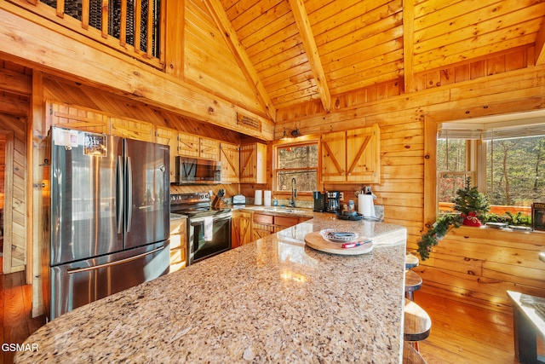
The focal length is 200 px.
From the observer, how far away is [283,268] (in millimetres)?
927

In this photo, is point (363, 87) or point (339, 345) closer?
point (339, 345)

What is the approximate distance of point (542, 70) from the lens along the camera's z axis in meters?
2.11

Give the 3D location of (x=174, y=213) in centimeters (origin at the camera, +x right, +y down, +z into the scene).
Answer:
(-139, 45, 286)

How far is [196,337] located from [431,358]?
6.93ft

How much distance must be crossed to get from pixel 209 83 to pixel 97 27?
1.16 metres

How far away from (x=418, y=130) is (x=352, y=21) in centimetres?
161

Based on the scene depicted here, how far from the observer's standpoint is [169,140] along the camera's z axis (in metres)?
2.94

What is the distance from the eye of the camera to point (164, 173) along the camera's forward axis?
2.34 m

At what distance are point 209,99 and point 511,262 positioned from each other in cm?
404

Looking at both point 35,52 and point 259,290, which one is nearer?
point 259,290

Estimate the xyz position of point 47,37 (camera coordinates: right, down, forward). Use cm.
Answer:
(-167, -107, 150)

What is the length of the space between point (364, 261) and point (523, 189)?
294 cm

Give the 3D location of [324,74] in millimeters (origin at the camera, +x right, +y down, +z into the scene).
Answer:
(774, -1612, 3035)

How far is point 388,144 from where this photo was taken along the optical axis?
2.90m

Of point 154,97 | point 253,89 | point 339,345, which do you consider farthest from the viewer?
point 253,89

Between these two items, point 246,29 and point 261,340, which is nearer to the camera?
point 261,340

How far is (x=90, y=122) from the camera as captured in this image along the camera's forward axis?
223cm

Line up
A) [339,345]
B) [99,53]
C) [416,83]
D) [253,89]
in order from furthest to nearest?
[253,89] → [416,83] → [99,53] → [339,345]

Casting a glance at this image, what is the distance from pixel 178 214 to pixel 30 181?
1.48 metres

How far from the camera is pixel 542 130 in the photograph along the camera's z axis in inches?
92.7

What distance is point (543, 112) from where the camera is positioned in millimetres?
2275

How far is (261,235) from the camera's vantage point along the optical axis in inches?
130
